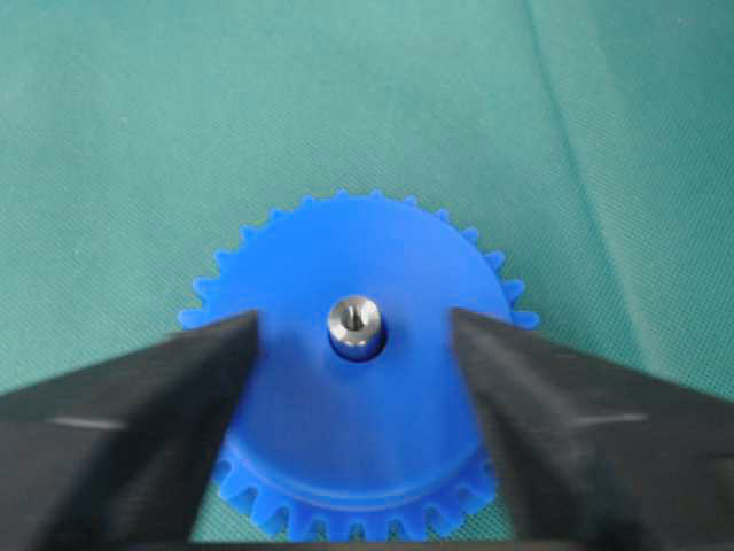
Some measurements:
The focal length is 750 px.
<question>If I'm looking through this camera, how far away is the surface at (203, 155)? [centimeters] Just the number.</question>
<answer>22.1</answer>
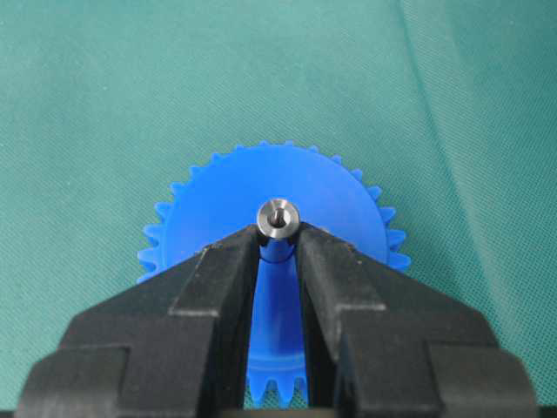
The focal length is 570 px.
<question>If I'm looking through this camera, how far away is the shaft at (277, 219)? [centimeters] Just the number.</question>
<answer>15.8</answer>
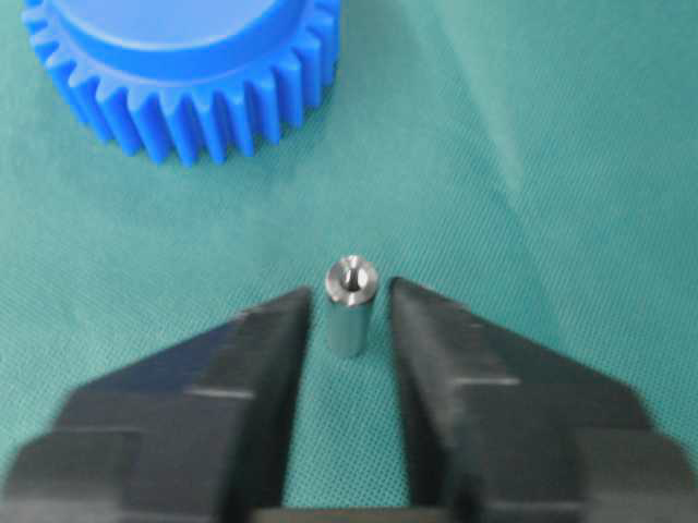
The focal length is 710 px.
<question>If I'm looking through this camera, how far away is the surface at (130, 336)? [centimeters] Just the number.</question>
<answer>18.4</answer>
